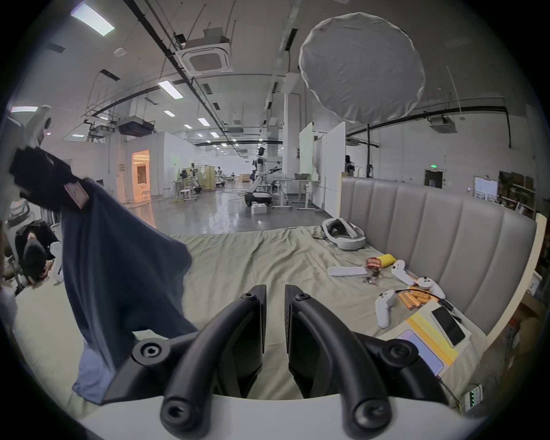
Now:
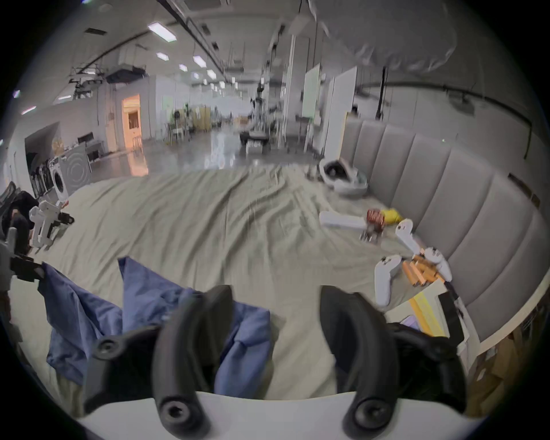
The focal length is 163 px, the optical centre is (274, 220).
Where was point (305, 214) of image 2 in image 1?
[317, 270]
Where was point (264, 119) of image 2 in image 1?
[266, 179]
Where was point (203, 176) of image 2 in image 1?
[225, 240]
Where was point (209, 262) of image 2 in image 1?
hidden
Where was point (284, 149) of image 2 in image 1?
[286, 207]
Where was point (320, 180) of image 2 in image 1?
[325, 238]
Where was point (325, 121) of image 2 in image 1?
[322, 176]
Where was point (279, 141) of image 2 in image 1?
[281, 199]
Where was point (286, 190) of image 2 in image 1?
[298, 251]
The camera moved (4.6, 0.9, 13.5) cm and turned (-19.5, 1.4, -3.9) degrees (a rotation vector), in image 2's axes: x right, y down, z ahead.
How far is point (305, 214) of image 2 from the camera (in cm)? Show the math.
Same point in image 1: (317, 270)
Lens distortion: small
Without the rotation = (317, 270) rotated by (19.5, -1.4, 3.9) degrees = (309, 215)
Disparity in x = 309 - 305 = 4 px, too small to triangulate
Estimated depth ~ 48.6 cm
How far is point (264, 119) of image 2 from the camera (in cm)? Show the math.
Same point in image 1: (266, 179)
Lens distortion: too large to triangulate
Estimated depth ~ 351.0 cm
